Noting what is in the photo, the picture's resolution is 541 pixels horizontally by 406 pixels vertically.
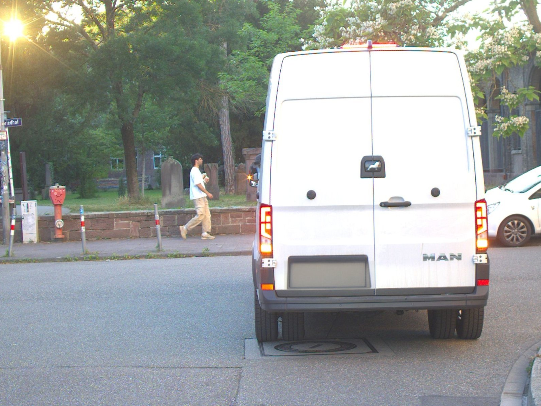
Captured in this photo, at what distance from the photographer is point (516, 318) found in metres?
12.1

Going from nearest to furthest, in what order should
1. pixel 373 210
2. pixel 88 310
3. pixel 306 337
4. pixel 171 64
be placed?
pixel 373 210 < pixel 306 337 < pixel 88 310 < pixel 171 64

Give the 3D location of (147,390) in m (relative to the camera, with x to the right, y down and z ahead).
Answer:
(-0.88, 1.34, 8.34)

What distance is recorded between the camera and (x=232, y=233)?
84.7ft

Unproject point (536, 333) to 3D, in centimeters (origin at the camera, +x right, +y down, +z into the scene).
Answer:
(253, 123, 1105)

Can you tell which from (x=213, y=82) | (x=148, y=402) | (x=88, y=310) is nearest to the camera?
(x=148, y=402)

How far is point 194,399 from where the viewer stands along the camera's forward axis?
26.5 ft

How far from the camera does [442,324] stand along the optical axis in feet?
34.3

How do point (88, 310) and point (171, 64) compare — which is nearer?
point (88, 310)

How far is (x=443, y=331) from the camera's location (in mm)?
10406

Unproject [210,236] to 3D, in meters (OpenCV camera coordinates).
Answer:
(-1.33, 0.74, 25.55)

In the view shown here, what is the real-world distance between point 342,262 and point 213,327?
104 inches

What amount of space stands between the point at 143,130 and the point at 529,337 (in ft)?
120

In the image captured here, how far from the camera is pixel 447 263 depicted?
9.37 m

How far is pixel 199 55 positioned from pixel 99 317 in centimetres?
2863

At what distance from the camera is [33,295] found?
50.6 ft

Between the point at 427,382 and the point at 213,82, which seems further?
the point at 213,82

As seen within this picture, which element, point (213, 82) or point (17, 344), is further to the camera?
point (213, 82)

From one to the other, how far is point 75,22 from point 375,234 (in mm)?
34561

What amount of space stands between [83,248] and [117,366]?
15.0 m

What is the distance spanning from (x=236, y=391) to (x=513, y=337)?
11.6ft

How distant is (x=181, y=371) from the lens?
30.4ft

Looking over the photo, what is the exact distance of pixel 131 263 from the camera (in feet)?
69.1
